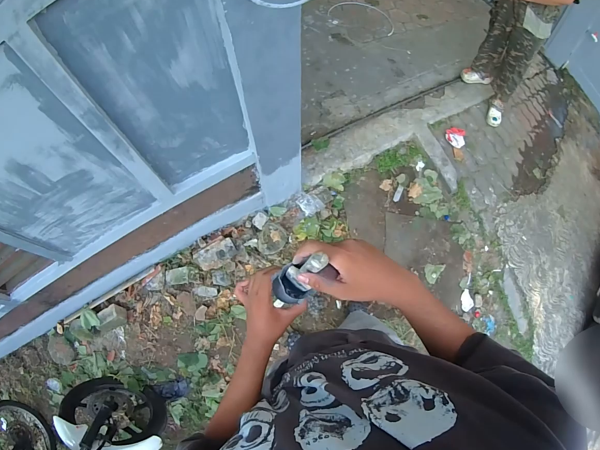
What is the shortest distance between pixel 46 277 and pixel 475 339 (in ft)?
4.53

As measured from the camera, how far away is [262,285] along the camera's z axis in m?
0.53

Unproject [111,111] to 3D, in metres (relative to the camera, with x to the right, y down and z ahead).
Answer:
(-0.420, -0.264, 0.597)

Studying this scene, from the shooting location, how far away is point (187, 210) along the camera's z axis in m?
1.22

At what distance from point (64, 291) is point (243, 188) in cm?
96.9

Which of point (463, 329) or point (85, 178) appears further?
point (85, 178)

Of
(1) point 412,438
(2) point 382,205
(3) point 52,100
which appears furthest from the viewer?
(2) point 382,205

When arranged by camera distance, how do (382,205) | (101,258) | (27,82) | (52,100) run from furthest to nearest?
(382,205), (101,258), (52,100), (27,82)

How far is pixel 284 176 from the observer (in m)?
1.33

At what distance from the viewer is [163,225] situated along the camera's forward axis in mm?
1208

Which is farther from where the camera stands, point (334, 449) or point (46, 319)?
point (46, 319)

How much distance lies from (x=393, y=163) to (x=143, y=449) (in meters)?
1.87

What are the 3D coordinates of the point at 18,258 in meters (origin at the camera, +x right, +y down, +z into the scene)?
(-0.979, 0.113, 0.784)

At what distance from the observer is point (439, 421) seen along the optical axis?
218 millimetres

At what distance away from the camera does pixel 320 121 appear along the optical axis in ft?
5.72

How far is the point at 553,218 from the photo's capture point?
5.588 feet

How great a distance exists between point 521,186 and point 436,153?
70.3 centimetres

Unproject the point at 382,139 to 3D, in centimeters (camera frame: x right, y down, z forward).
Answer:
(47.0, -48.1, 171.5)

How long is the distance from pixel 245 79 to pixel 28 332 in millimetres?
1739

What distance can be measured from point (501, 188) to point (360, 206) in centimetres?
98.8

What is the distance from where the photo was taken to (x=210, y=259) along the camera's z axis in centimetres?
143.8

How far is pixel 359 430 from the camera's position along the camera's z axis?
0.26m

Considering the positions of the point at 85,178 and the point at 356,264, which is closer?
the point at 356,264
